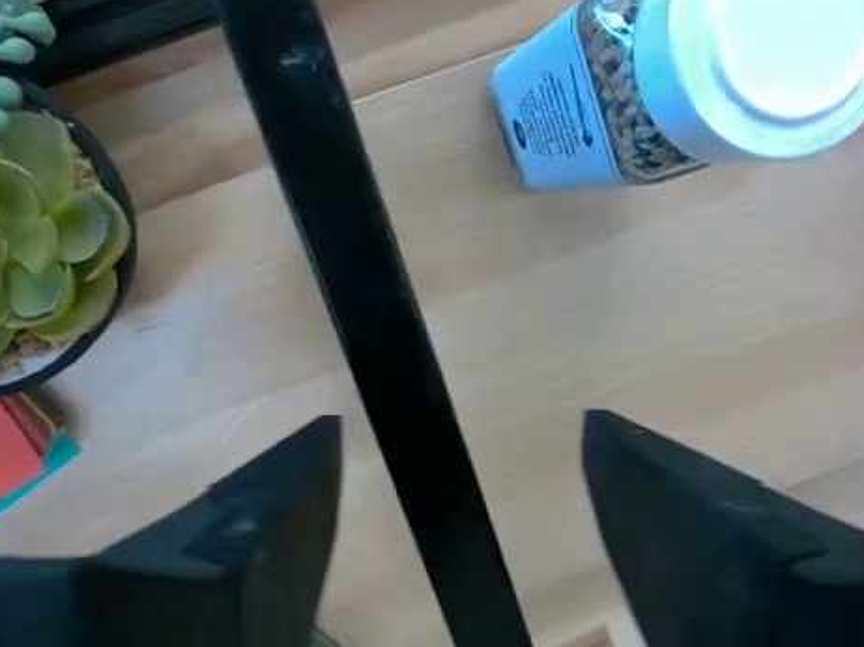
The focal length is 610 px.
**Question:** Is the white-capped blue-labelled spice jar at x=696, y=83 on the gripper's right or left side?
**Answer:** Right, as far as I can tell.

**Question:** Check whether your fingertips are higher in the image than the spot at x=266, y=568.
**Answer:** Yes.

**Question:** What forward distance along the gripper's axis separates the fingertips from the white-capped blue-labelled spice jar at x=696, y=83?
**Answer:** 12 mm forward.

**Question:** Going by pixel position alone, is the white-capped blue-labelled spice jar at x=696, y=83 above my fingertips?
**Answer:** Yes.

